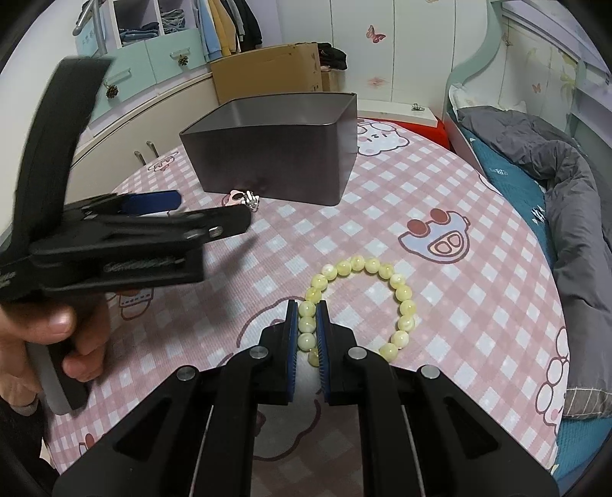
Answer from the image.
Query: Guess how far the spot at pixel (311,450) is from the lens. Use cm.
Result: around 8.1 cm
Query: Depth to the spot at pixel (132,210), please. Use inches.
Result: around 5.8 in
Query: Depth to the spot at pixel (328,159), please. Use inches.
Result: around 6.0 in
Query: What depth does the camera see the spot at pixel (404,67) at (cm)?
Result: around 108.5 cm
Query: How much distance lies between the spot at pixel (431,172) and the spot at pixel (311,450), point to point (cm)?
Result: around 23.9 cm
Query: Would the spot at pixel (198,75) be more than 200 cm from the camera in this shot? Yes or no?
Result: no
